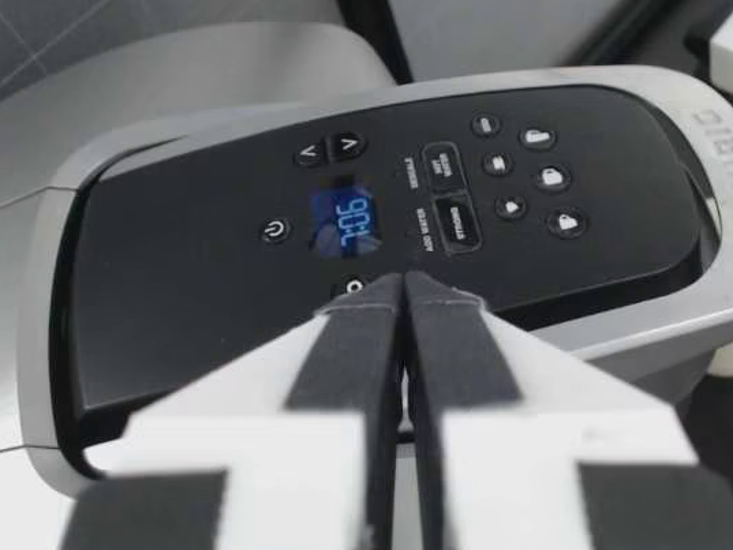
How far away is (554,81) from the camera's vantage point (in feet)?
0.864

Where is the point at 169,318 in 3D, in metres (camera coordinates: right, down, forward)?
(-0.052, 0.012, 0.236)

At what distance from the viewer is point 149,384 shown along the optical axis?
0.746ft

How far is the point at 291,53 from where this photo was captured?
1.013 ft

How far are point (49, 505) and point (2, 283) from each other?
79 mm

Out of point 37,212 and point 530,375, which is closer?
point 530,375

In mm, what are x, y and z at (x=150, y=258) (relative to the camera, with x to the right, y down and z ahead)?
(-61, -5, 249)

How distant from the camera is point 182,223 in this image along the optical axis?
253mm

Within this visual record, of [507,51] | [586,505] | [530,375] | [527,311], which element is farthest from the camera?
[507,51]

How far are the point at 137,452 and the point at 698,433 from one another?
48.2 cm

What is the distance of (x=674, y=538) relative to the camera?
0.179ft

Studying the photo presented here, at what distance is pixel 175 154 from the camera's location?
27.5 centimetres

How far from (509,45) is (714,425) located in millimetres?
271

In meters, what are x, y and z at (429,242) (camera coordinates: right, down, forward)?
(0.017, -0.009, 0.232)

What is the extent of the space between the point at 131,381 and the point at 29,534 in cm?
4.3

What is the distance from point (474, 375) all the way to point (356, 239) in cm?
15.9

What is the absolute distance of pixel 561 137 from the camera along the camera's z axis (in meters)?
0.246

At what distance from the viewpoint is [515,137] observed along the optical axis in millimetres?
248

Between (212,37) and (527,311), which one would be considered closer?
(527,311)

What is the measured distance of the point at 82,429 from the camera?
0.231 metres

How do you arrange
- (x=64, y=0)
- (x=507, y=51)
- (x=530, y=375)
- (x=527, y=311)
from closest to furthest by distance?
(x=530, y=375), (x=527, y=311), (x=64, y=0), (x=507, y=51)

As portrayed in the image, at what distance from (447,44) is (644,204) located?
0.313m

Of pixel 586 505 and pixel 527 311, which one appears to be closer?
pixel 586 505
